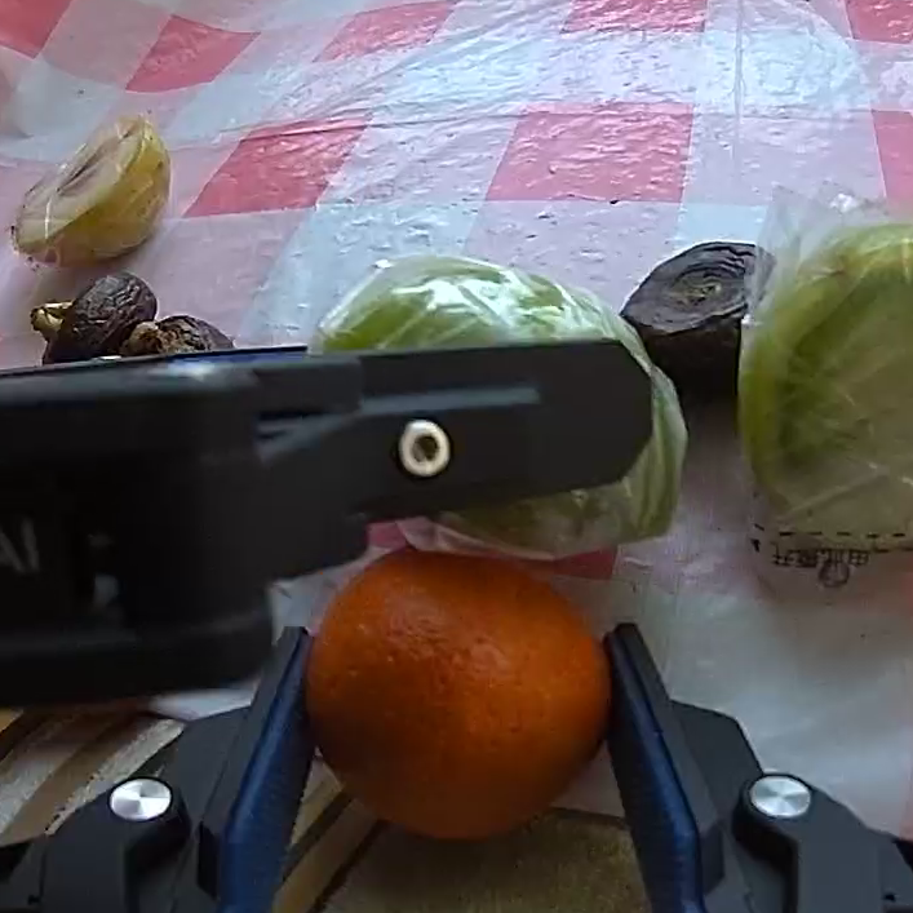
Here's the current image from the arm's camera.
depth reading for the orange at x=456, y=696:
95 mm
the dark wrinkled fruit at x=83, y=328 camera range:
186 mm
gripper opening for the orange at x=456, y=696:
40 mm
